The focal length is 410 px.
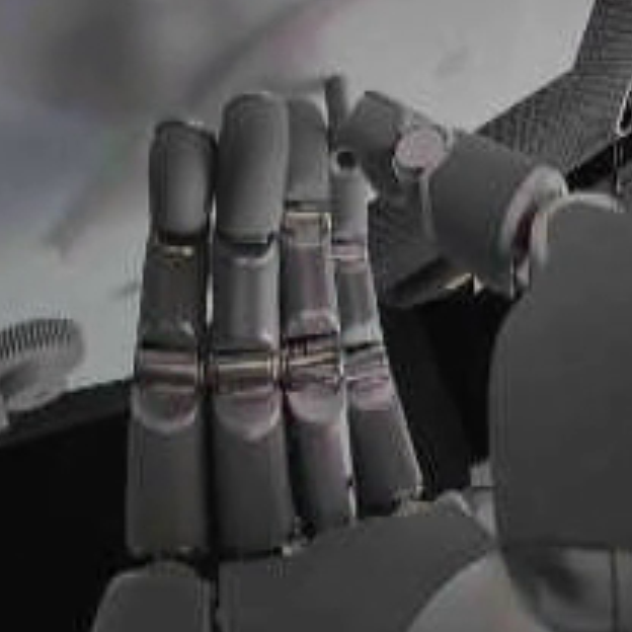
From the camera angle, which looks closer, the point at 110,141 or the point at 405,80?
the point at 110,141

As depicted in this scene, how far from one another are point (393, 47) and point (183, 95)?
0.226 ft

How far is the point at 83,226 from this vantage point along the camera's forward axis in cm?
13.8

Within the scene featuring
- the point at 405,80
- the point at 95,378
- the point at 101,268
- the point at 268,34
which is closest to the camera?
the point at 268,34

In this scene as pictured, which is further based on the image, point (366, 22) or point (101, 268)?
point (101, 268)

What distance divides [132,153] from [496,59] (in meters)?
0.155

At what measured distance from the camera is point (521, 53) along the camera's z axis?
161 millimetres

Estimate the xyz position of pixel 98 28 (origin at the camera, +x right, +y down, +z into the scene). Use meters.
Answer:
(-0.052, -0.049, 0.078)

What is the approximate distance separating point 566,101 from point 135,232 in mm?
301

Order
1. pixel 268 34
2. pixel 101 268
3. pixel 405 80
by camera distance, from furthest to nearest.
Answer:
pixel 101 268 > pixel 405 80 > pixel 268 34

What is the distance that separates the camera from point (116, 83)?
9.4cm

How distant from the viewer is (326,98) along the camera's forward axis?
0.396 feet

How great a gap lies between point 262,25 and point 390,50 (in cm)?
4.8

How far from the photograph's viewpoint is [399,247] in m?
0.434

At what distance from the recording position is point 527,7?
0.420ft

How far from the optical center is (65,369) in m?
0.199

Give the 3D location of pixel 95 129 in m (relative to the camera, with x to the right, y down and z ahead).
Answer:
(-0.064, -0.039, 0.104)

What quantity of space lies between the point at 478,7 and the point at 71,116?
13.2 cm

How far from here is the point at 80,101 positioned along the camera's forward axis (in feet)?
0.305

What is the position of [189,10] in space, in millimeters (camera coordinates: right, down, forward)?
(-33, -56, 85)

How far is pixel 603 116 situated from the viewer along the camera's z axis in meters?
0.336
